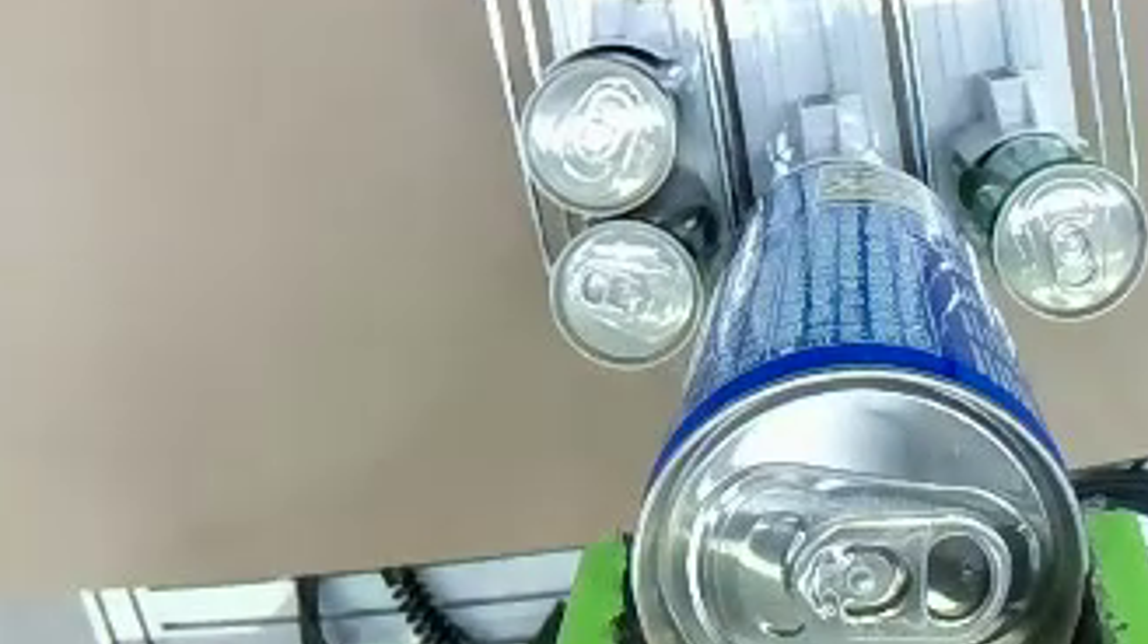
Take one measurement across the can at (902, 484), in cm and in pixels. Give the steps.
True span: about 4.7 cm
Edge pixels: (685, 412), (1084, 545)
Apparent span = sqrt((1084 - 685)^2 + (545 - 412)^2) = 421 px
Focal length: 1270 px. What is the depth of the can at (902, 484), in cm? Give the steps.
Depth = focal length * true span / apparent span = 1270 * 4.7 / 421 = 14.2 cm
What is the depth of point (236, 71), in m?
0.536
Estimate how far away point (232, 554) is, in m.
0.591
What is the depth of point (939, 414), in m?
0.137
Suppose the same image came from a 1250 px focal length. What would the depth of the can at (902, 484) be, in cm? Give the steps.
Depth = focal length * true span / apparent span = 1250 * 4.7 / 421 = 14.0 cm
